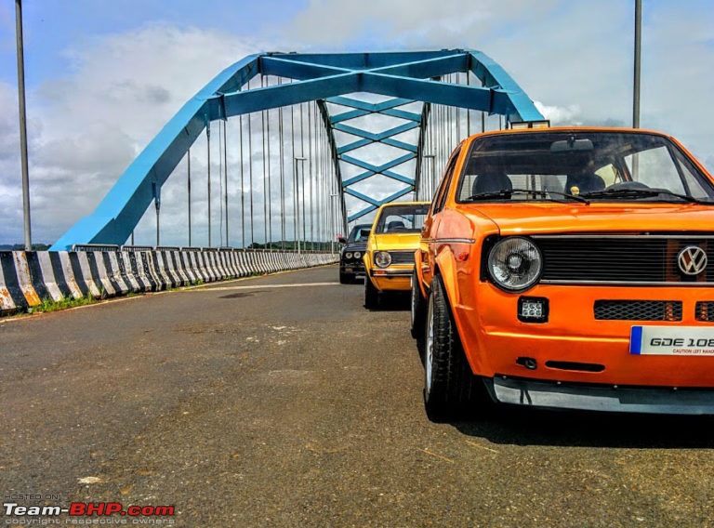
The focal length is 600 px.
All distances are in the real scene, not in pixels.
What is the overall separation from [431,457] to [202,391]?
169 cm

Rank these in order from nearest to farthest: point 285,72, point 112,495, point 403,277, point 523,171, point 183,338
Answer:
point 112,495, point 523,171, point 183,338, point 403,277, point 285,72

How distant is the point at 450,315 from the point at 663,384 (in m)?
0.95

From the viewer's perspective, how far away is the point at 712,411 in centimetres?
242

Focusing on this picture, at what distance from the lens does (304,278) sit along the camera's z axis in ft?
59.6

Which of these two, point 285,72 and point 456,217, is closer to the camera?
point 456,217

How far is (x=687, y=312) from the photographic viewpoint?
238cm

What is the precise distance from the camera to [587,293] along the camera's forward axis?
2436 millimetres

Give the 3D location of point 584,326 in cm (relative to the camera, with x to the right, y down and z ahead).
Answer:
(92, 25, 242)

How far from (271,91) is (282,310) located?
19.3 m

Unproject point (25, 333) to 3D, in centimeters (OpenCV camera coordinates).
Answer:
(-349, 73, 627)

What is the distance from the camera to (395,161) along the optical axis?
197ft

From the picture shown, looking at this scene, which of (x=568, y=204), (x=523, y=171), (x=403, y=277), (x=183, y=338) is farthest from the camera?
(x=403, y=277)

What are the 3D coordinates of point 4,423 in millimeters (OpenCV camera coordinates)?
(-1791, 810, 3025)

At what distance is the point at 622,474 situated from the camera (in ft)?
7.43

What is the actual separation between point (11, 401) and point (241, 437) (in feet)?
5.41

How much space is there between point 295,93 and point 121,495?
26032mm

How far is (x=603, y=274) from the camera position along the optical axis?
2.46m

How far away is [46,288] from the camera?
899 cm

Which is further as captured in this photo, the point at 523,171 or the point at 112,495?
the point at 523,171

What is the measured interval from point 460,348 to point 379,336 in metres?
2.84

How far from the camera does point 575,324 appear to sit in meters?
2.42

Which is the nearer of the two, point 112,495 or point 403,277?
point 112,495
